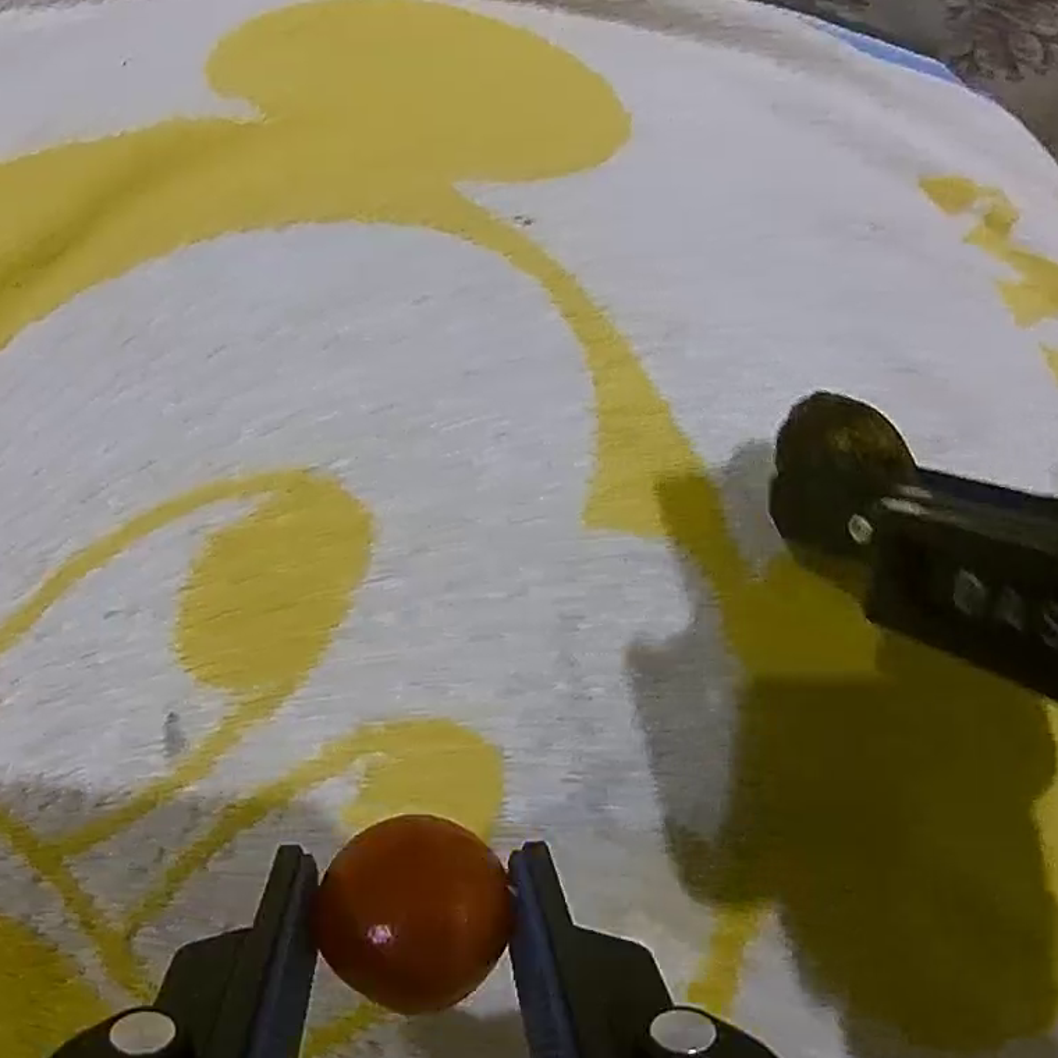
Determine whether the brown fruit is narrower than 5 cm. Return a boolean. True
